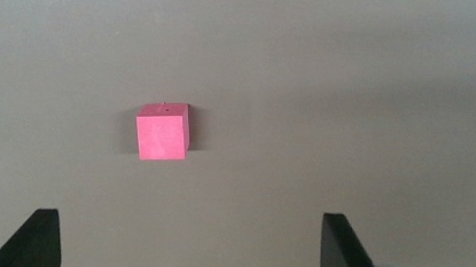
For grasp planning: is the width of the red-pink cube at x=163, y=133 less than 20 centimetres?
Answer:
yep
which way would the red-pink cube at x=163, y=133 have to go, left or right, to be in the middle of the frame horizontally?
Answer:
right
